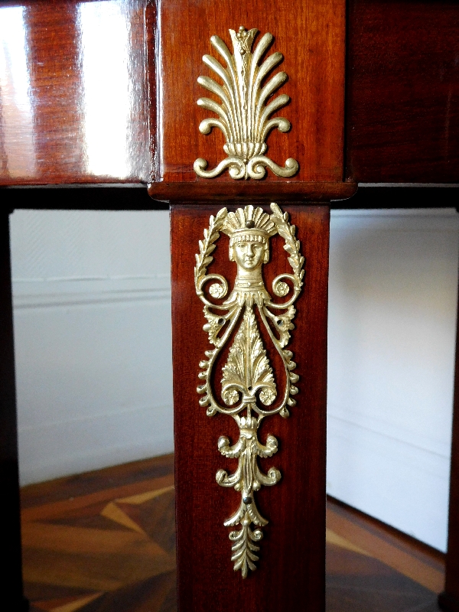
For a two-finger grasp, how wide is the palmette ormolu mount at (244, 107), in cm? Just the number.
4.0
Before I pick it up, is the acanthus leaf ornament at (249, 356) wider than 2.7 centimetres?
yes
I need the length of the acanthus leaf ornament at (249, 356). (Unit: cm) Just the number.
17.4
If you measured the palmette ormolu mount at (244, 107) with a tape, what would you get along its longest side, in cm? Just the number.
6.7
Estimate depth: the palmette ormolu mount at (244, 107). (Unit: cm) Just the number.
43.5
